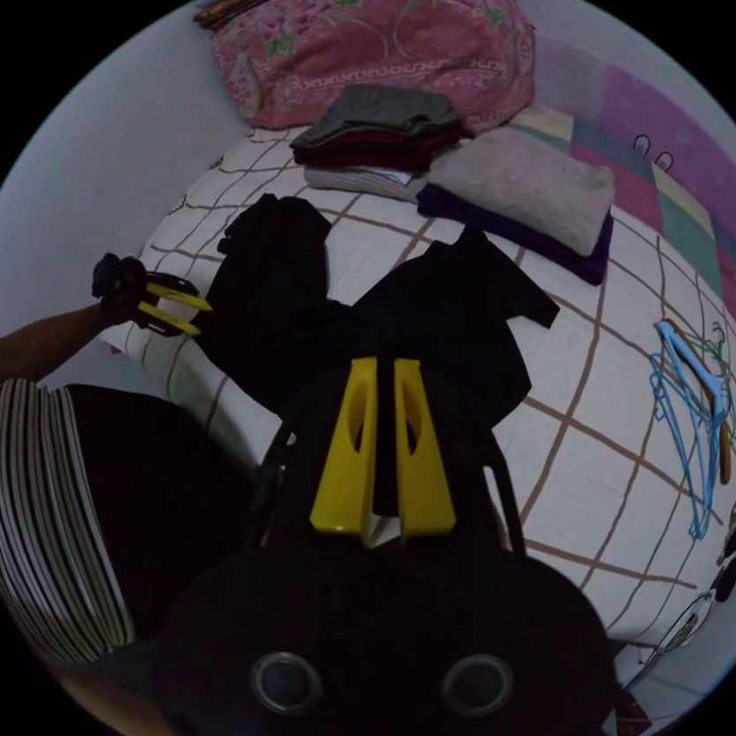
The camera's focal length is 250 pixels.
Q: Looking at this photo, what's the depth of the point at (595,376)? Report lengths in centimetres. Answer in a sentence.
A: The estimated depth of the point at (595,376) from the camera is 28.9 centimeters.
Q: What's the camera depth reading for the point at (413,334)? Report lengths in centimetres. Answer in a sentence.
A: The range from the camera to the point at (413,334) is 35.9 centimeters.
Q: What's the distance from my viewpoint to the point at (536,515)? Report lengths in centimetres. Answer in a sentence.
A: Seen from the camera, the point at (536,515) lies at a depth of 25.7 centimeters.
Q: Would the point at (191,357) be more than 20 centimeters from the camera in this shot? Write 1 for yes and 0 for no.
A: 1
